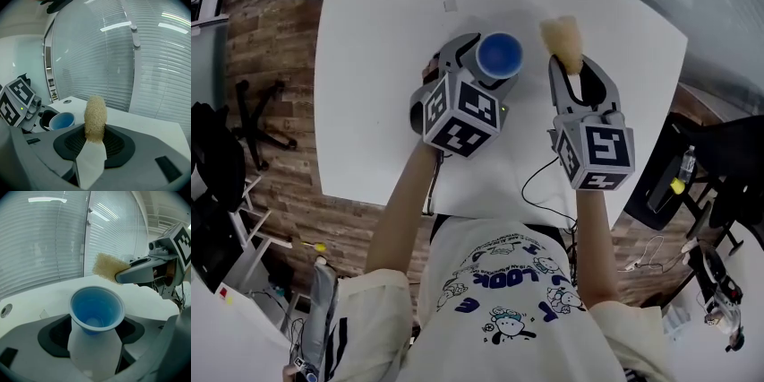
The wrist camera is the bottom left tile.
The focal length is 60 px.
<question>Tell me if pixel (74, 253) is farther away than the loofah at (106, 268). True or false?</question>
<answer>true</answer>
<question>Tell me if pixel (76, 245) is farther away than pixel (139, 312). True or false?</question>
<answer>true</answer>
<question>Tell me if pixel (105, 334) is farther away than pixel (52, 307). True or false?</question>
<answer>false</answer>
<question>Tell me if pixel (132, 268) is farther away than pixel (75, 284). True or false?</question>
<answer>false</answer>
